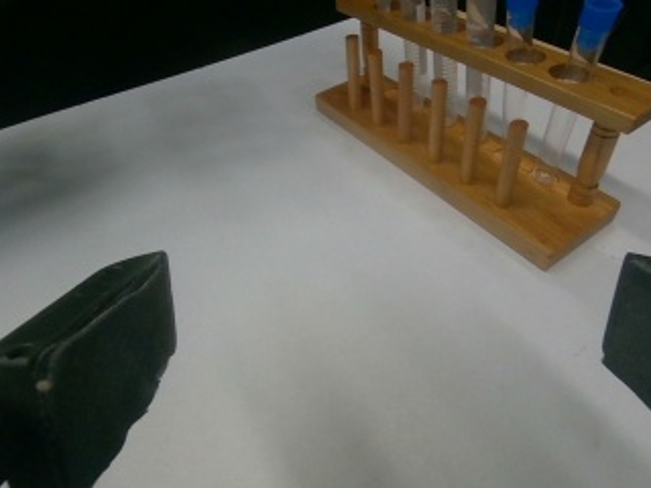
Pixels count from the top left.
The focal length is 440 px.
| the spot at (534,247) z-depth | 24.5 centimetres |
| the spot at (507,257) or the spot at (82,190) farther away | the spot at (82,190) |
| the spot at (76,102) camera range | 47.0 centimetres |
